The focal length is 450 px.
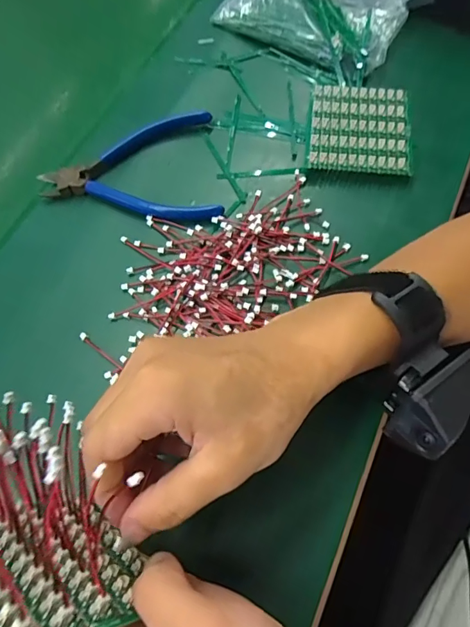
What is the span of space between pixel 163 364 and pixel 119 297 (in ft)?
0.489

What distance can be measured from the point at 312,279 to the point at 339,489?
137 mm

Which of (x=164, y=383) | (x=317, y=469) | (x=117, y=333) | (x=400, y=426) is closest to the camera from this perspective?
(x=164, y=383)

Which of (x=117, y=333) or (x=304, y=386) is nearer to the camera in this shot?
(x=304, y=386)

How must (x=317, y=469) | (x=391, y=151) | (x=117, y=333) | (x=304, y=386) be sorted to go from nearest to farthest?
(x=304, y=386) < (x=317, y=469) < (x=117, y=333) < (x=391, y=151)

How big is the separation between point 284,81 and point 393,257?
22.8cm

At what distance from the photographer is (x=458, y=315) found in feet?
0.868

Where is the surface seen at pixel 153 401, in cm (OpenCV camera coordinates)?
(-3.3, 3.5, 18.1)

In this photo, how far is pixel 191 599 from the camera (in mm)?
176

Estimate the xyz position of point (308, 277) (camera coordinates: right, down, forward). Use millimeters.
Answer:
(51, -25, 318)

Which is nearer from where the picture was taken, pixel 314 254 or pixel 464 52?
pixel 314 254

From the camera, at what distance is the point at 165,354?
0.194 m

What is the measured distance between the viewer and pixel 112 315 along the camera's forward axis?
1.022 ft

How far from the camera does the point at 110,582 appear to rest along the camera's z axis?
198 millimetres

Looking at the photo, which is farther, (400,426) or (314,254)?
(314,254)

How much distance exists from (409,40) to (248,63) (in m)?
0.154

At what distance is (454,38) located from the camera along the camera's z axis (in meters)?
0.430

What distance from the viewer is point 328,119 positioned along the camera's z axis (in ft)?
1.213

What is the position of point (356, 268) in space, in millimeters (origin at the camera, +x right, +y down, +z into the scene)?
(87, -32, 326)

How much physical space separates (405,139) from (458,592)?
13.43 inches

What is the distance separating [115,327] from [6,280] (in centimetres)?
12.2

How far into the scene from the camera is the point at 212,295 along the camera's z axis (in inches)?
12.25

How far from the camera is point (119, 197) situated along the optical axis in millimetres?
351
